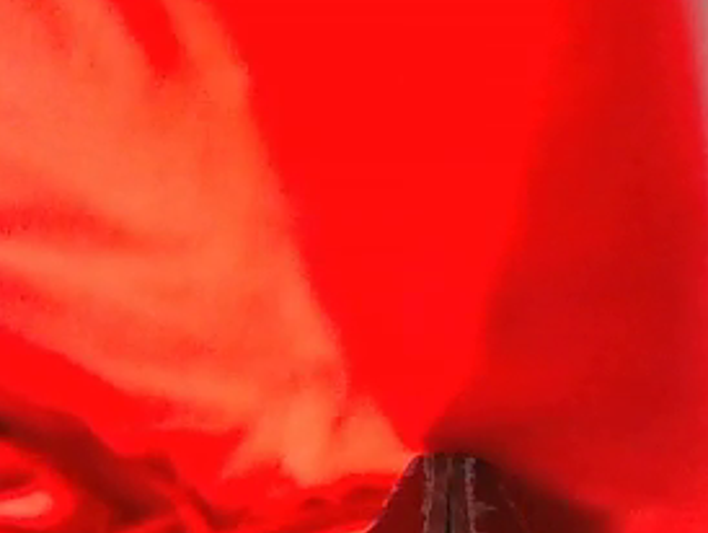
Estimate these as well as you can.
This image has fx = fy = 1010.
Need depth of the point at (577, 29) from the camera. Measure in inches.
approximately 4.6 in
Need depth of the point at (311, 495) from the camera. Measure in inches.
approximately 7.7 in
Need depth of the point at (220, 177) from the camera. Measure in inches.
approximately 6.3 in
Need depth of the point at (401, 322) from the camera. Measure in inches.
approximately 6.1 in
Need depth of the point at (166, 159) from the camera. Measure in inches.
approximately 6.5 in
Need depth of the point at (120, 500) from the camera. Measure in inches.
approximately 9.4 in
